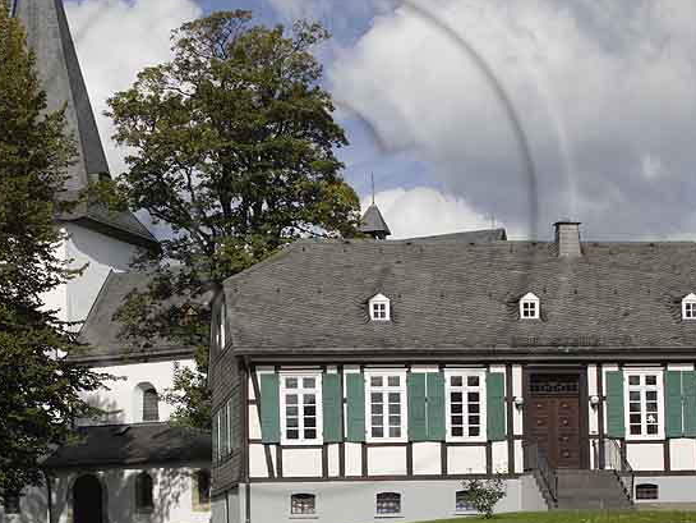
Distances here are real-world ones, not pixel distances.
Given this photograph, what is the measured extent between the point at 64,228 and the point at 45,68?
6.94 metres

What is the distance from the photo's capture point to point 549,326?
43.2 meters

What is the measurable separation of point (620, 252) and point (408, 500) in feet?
33.9

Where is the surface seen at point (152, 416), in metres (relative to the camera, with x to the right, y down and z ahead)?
(-7.91, 6.25, 64.75)

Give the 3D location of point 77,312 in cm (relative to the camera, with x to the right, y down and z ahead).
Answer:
(-1159, 219, 6825)

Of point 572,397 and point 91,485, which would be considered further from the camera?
point 91,485

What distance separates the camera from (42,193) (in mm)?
45032

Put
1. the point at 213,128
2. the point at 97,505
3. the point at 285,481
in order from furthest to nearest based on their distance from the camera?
the point at 97,505
the point at 213,128
the point at 285,481

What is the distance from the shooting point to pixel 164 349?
6406 cm

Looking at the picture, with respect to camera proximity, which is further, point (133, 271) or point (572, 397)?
point (133, 271)

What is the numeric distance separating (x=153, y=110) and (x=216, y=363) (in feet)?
28.1

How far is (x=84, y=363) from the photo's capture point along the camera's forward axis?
46.6 m

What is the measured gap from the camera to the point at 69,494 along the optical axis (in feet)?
202

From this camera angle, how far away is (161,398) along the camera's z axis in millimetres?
54056

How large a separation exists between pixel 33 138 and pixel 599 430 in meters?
17.6

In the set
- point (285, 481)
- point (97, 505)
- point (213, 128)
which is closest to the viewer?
point (285, 481)

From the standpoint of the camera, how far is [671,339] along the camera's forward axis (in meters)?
43.0

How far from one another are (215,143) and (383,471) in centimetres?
1220

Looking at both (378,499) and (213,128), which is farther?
(213,128)

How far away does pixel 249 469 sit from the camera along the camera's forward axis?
41228 millimetres

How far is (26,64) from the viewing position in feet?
150

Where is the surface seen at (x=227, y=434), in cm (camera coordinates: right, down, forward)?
(-335, 481, 4475)

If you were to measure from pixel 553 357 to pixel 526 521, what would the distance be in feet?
22.6
